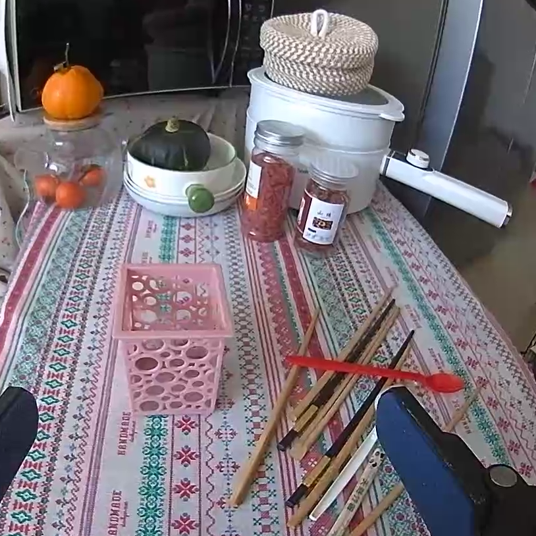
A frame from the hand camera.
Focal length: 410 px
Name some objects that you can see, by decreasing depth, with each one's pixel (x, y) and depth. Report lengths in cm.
- white bowl: [151, 201]; 51.6 cm
- green pumpkin: [176, 144]; 50.6 cm
- white bowl: [219, 173]; 50.3 cm
- glass spice jar: [324, 201]; 45.2 cm
- glass spice jar: [275, 153]; 44.7 cm
- orange pumpkin: [72, 92]; 44.7 cm
- woven lidded basket: [321, 52]; 41.5 cm
- red plastic spoon: [439, 382]; 34.7 cm
- wooden chopstick: [335, 384]; 34.6 cm
- pink plastic basket: [172, 324]; 33.9 cm
- wooden chopstick: [307, 438]; 30.1 cm
- wooden chopstick: [248, 473]; 27.0 cm

